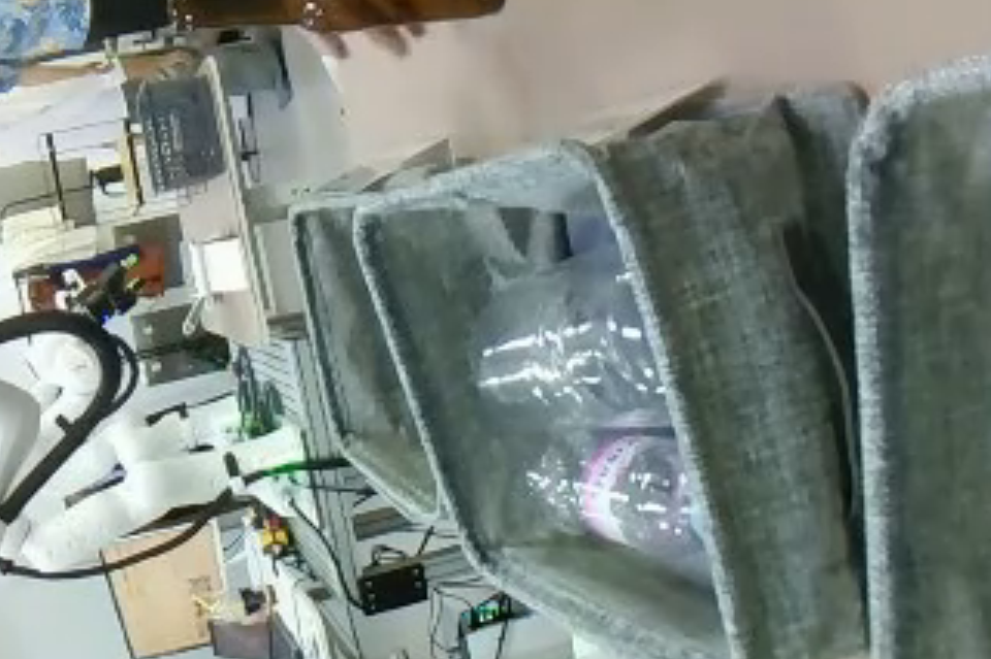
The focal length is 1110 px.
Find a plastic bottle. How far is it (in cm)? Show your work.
Pixel: (565, 344)
Endpoints: (566, 262), (573, 423)
Size in the image = √((573 - 566)² + (423 - 262)²) = 161 px
Physical size ≈ 8.2 cm
Distance from the camera = focal length × physical size / size in the image = 1110 × 8.2 / 161 = 56.5 cm
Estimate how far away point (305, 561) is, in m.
2.563
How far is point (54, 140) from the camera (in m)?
4.782
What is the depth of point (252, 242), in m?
2.099
